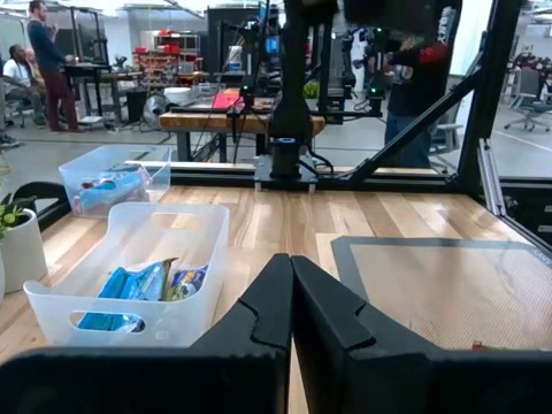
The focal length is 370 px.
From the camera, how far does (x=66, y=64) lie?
13.166ft

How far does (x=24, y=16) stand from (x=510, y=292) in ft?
16.591

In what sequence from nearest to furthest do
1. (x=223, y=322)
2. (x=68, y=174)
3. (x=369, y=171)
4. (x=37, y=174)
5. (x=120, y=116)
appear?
1. (x=223, y=322)
2. (x=68, y=174)
3. (x=369, y=171)
4. (x=37, y=174)
5. (x=120, y=116)

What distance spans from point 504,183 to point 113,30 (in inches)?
191.40

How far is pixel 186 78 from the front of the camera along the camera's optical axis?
4699 millimetres

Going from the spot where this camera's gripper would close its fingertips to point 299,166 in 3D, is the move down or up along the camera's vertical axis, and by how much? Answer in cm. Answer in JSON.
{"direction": "up", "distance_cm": 10.6}

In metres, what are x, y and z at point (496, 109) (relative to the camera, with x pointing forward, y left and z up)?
(0.698, -0.405, 0.179)

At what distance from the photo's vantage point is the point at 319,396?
0.243ft

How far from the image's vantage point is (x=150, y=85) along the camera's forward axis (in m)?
4.666

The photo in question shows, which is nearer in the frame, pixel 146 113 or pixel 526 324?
pixel 526 324

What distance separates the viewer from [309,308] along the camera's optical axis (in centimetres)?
7.7

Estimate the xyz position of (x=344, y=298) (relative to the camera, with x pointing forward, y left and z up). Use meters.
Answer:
(0.076, -0.014, -0.018)

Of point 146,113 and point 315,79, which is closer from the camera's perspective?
point 315,79

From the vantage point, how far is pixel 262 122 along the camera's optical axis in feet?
5.392

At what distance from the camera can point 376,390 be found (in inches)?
1.94

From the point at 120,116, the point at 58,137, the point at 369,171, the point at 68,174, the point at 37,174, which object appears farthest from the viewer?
the point at 120,116

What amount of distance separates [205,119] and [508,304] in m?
1.484

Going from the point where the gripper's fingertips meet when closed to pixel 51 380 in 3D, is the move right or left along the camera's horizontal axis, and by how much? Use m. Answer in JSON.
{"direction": "left", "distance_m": 0.026}

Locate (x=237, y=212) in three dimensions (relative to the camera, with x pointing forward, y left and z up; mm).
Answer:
(636, 67, -9)

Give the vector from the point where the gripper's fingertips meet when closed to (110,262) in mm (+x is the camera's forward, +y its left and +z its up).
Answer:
(306, 194, -43)

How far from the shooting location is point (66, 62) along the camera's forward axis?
159.89 inches

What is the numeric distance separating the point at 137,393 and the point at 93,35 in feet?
17.261

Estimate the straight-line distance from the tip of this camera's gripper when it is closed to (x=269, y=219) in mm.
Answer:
503

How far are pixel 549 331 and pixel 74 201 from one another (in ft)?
2.133

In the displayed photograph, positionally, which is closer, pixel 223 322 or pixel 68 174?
pixel 223 322

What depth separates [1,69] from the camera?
3572 millimetres

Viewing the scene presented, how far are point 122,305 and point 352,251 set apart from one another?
334mm
